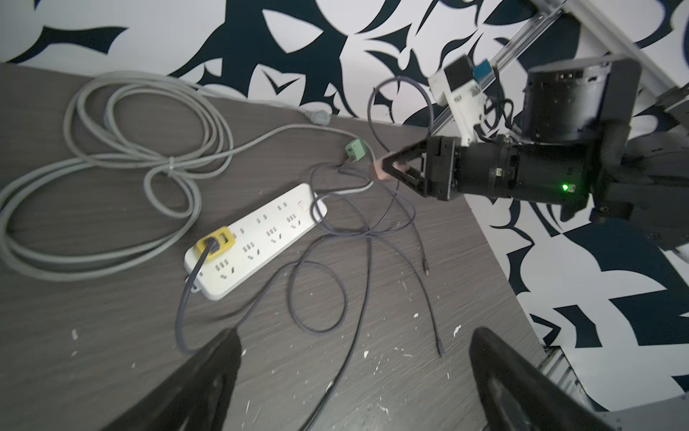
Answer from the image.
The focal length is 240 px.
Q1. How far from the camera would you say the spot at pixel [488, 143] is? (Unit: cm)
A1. 26.0 cm

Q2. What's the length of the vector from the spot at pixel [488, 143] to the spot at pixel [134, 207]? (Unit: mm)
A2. 462 mm

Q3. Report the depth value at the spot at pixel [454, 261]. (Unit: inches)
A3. 24.5 in

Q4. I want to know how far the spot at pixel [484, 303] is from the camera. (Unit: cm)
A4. 60.8 cm

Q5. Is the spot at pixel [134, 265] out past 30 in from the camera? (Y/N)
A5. N

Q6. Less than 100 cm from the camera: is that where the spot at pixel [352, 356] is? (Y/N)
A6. Y

